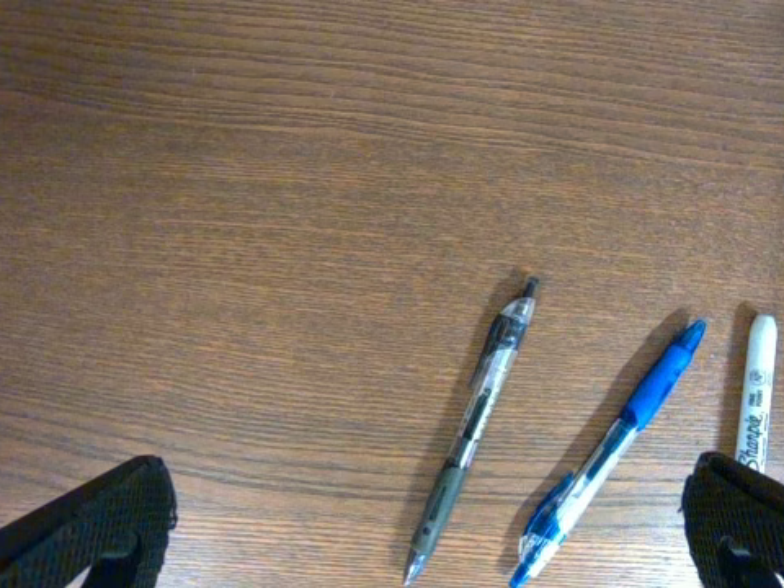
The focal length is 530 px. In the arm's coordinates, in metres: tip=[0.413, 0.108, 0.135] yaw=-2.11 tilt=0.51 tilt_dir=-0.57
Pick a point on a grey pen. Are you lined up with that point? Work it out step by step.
Grey pen: at (510, 324)
Where the gripper would land: (429, 389)
Gap right in the image ≈ 0.035 m
Gap up in the image ≈ 0.029 m
Image right, in the arm's axes = (cos(yaw), sin(yaw)) = (cos(-2.11), sin(-2.11)) = (-0.513, -0.858)
Image up, in the arm's axes = (-sin(yaw), cos(yaw)) = (0.858, -0.513)
Move = gap right * image right + gap up * image up = 0.035 * (-0.513, -0.858) + 0.029 * (0.858, -0.513) = (0.007, -0.045) m
Target = tip + move = (0.413, 0.108) + (0.007, -0.045) = (0.420, 0.063) m
Length of the move = sqrt(0.007^2 + (-0.045)^2) = 0.046 m
Lined up (within 0.02 m)? 0.046 >= 0.02, so no
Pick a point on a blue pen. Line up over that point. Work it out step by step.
Blue pen: at (557, 513)
Where the gripper would land: (429, 389)
Gap right in the image ≈ 0.057 m
Gap up in the image ≈ -0.054 m
Image right, in the arm's axes = (cos(yaw), sin(yaw)) = (cos(-2.11), sin(-2.11)) = (-0.513, -0.858)
Image up, in the arm's axes = (-sin(yaw), cos(yaw)) = (0.858, -0.513)
Move = gap right * image right + gap up * image up = 0.057 * (-0.513, -0.858) + (-0.054) * (0.858, -0.513) = (-0.076, -0.021) m
Target = tip + move = (0.413, 0.108) + (-0.076, -0.021) = (0.337, 0.087) m
Length of the move = sqrt((-0.076)^2 + (-0.021)^2) = 0.079 m
Lined up already (within 0.02 m)? 0.079 >= 0.02, so no
